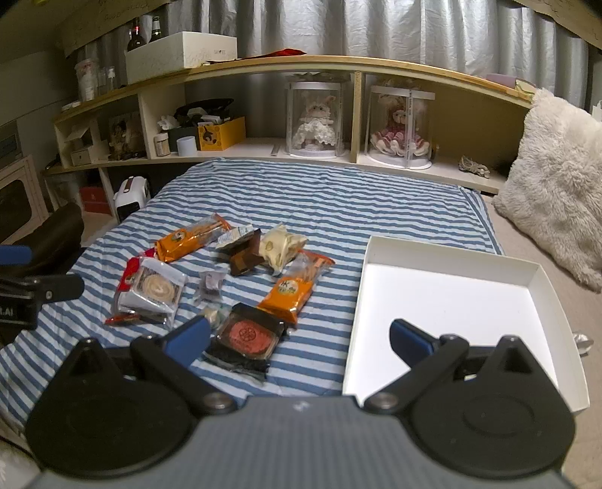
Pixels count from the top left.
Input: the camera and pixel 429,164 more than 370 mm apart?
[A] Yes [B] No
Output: A
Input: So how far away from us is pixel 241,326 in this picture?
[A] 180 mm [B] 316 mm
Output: B
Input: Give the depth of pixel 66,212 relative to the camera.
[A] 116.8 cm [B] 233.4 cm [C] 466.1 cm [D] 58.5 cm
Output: D
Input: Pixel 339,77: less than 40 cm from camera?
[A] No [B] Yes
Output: A
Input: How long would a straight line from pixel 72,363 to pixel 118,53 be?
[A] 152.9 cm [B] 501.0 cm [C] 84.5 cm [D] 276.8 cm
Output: A
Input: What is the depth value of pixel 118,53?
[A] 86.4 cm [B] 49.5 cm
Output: A
